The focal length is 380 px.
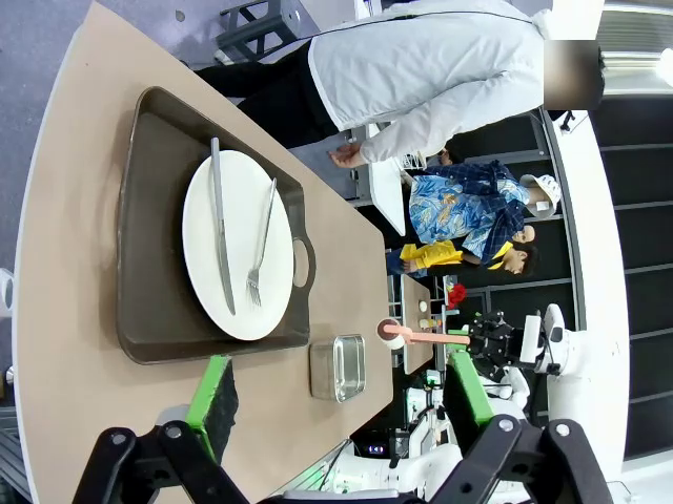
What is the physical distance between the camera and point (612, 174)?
3.675 metres

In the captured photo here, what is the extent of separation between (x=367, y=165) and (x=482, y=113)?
59.4 centimetres

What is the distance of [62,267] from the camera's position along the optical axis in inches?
10.44

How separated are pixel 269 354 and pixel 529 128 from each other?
204.37 inches

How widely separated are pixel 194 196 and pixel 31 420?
29.3 centimetres

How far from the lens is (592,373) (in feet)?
1.919

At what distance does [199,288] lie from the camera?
16.00 inches

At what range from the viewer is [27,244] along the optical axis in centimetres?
23.4

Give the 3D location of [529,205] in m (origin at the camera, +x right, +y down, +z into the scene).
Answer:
(1.102, -0.297, 1.967)

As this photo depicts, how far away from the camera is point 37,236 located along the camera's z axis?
0.243 m

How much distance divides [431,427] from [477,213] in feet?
5.118

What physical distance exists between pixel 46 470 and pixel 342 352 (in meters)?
0.558

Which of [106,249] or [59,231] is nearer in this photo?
[59,231]

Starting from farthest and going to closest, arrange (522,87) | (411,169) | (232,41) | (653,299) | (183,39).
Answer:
(653,299) > (411,169) > (232,41) > (183,39) > (522,87)

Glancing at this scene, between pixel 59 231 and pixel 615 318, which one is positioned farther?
pixel 615 318

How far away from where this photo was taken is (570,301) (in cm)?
403.9

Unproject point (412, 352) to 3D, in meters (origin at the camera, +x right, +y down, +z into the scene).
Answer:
(0.466, 0.569, 2.218)

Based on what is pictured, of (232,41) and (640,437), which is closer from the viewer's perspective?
(232,41)

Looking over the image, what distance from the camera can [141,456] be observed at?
87 mm

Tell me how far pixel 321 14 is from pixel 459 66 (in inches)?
107.97

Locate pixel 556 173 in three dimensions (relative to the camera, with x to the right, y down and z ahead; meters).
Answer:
(2.769, -1.048, 4.150)

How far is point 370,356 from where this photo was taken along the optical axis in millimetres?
1048

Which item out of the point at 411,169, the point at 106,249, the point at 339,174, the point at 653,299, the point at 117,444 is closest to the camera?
the point at 117,444
